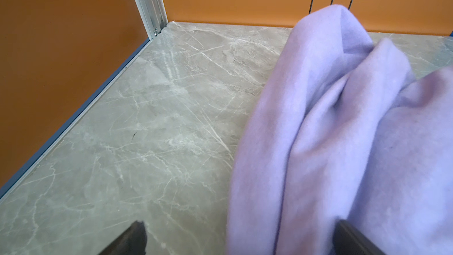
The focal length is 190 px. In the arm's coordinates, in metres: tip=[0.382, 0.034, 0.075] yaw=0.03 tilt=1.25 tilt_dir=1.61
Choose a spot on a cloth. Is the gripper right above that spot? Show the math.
Cloth: at (364, 144)
Spot straight below the gripper: (241, 247)
Offset right in the picture ≈ 0.073 m
Offset up in the picture ≈ 0.040 m
Picture right, in the arm's axes = (cos(yaw), sin(yaw)) = (cos(0.03), sin(0.03)) = (1.000, 0.030)
Picture up, in the arm's axes = (-sin(yaw), cos(yaw)) = (-0.030, 1.000)
Move = offset right × picture right + offset up × picture up = 0.073 × (1.000, 0.030) + 0.040 × (-0.030, 1.000) = (0.072, 0.042) m
Target = tip + move = (0.382, 0.034) + (0.072, 0.042) = (0.454, 0.076) m
Length of the move = √(0.072² + 0.042²) = 0.083 m
Lined up (within 0.02 m)? 0.083 ≥ 0.02, so no
